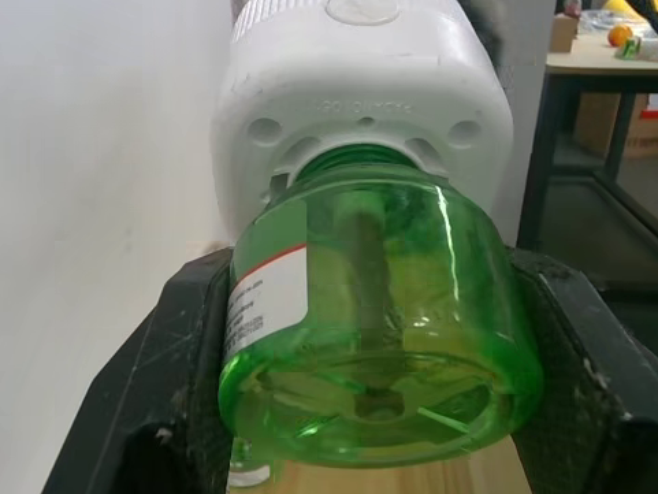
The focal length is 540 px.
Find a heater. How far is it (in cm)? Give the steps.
Pixel: (359, 69)
Edge pixels: (215, 111), (496, 77)
Apparent span = sqrt((496 - 215)**2 + (111 - 77)**2) = 283 px
Physical span ~ 4.8 cm
Distance = focal length * physical span / apparent span = 540 * 4.8 / 283 = 9.2 cm
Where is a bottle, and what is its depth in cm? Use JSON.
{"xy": [379, 315], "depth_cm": 6.4}
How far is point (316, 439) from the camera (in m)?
0.078
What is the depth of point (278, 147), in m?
0.093
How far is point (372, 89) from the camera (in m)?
0.088
